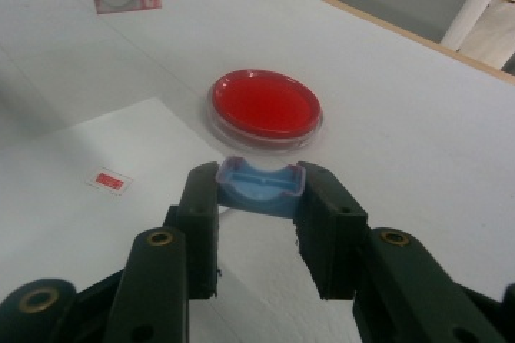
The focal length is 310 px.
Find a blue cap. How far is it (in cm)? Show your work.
Pixel: (261, 187)
Endpoints: (217, 180), (302, 193)
Size in pixels = √((302 - 217)² + (193 - 180)²) = 86 px
Real size ≈ 2.2 cm
Distance from the camera = focal length · real size / size in pixels = 310 · 2.2 / 86 = 7.9 cm
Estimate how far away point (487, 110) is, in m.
0.274
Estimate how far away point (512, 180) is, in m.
0.211
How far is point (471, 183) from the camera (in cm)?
20.4
